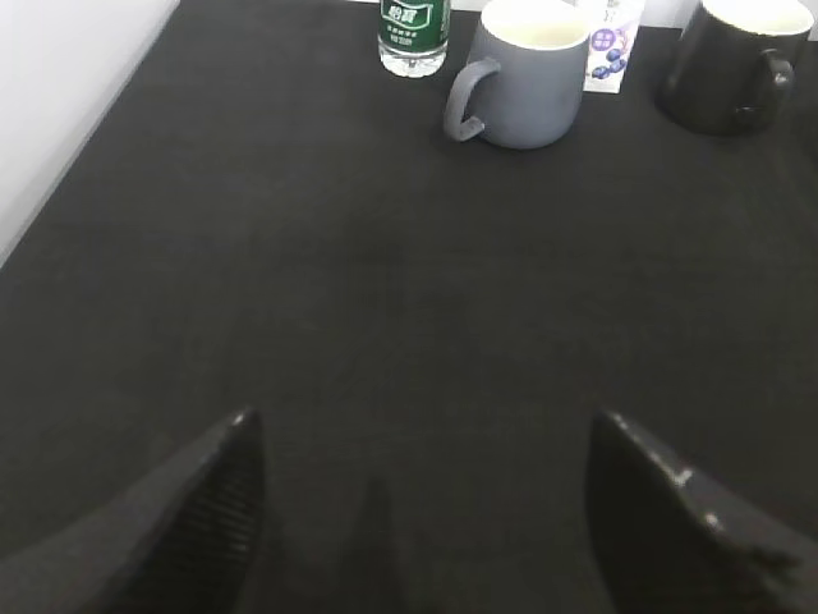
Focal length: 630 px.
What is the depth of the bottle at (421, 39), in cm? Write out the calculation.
Real span ≈ 5.6 cm
Opposite edges: (378, 39), (446, 39)
Span in pixels = 446 - 378 = 68 px
Distance = focal length * real span / span in pixels = 630 * 5.6 / 68 = 51.9 cm
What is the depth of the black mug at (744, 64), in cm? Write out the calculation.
Real span ≈ 9.1 cm
Opposite edges: (681, 39), (792, 84)
Span in pixels = sqrt((792 - 681)^2 + (84 - 39)^2) = 120 px
Distance = focal length * real span / span in pixels = 630 * 9.1 / 120 = 47.8 cm
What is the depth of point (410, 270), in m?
0.38
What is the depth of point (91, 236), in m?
0.39
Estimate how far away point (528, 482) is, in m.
0.29
